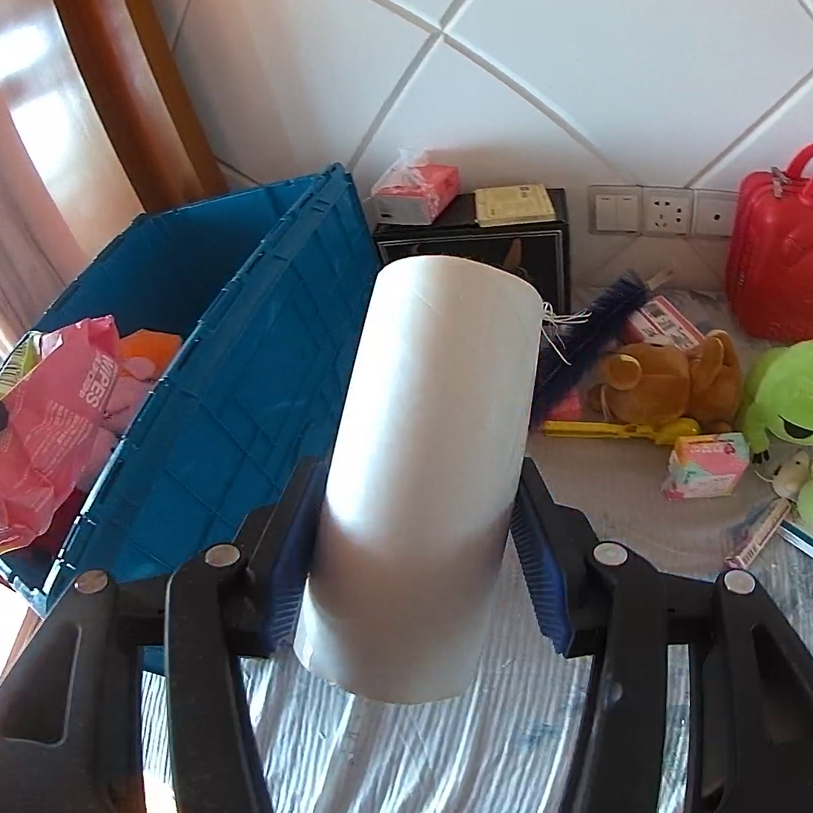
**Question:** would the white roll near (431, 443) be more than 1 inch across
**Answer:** Yes.

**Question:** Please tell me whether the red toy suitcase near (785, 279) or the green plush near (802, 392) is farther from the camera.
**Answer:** The red toy suitcase.

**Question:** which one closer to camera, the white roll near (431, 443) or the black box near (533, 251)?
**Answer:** The white roll.

